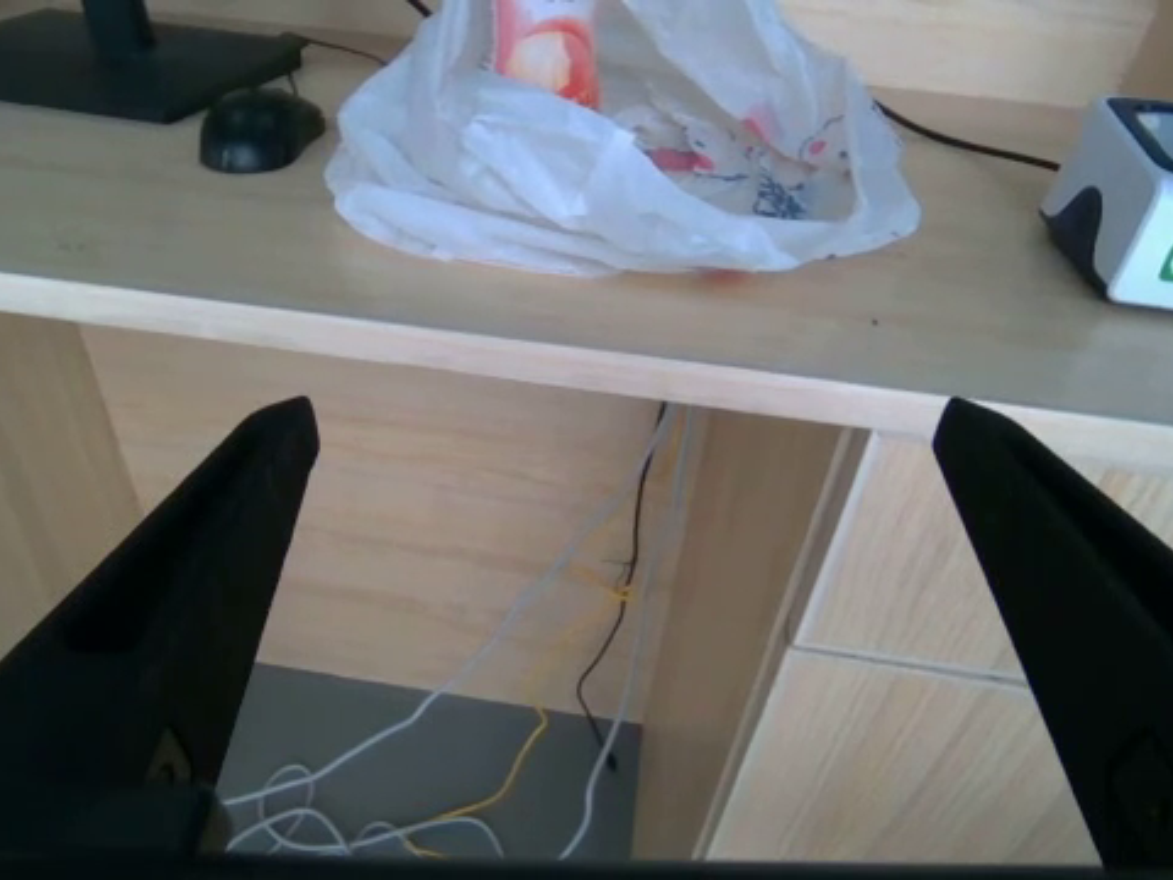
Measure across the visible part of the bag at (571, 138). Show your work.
True size ≈ 27.9 cm
Edge pixels: (340, 138), (898, 138)
Apparent size = 898 - 340 = 558 px
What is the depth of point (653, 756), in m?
0.872
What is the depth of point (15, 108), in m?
0.458
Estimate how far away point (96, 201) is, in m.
0.375
